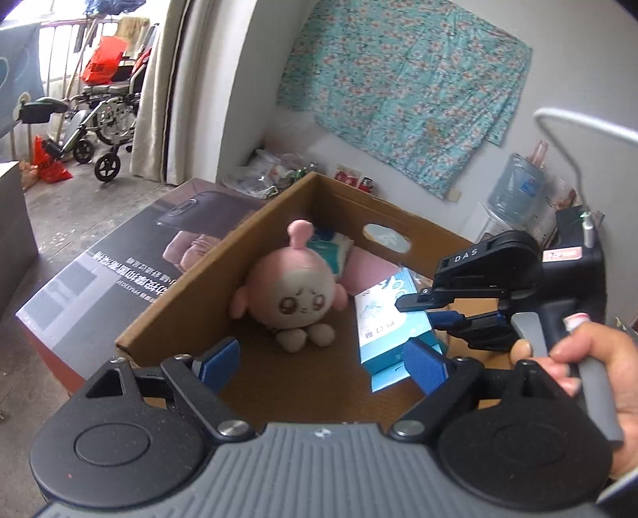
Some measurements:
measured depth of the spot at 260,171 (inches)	65.1
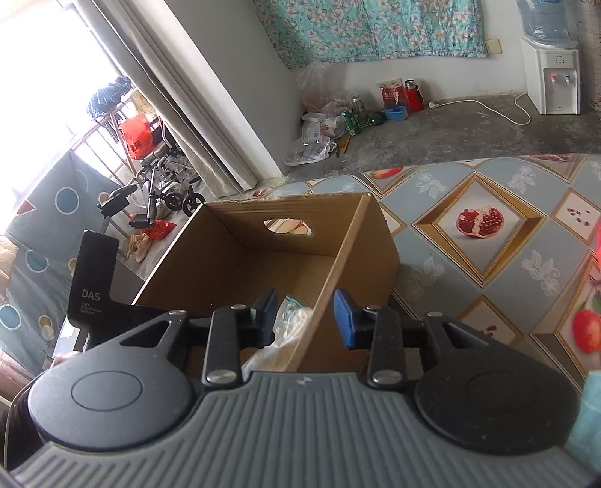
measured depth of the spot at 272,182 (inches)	65.8
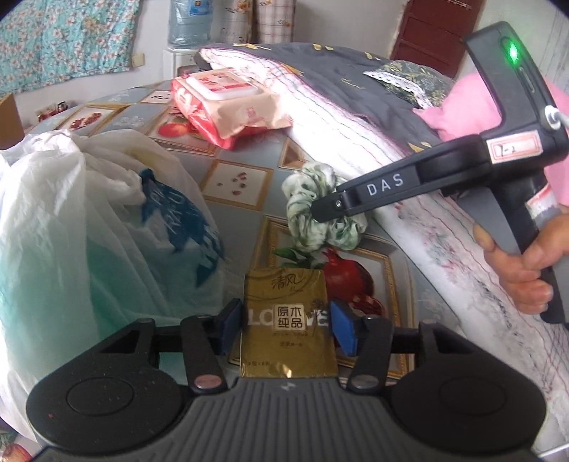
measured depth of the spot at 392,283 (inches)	8.3
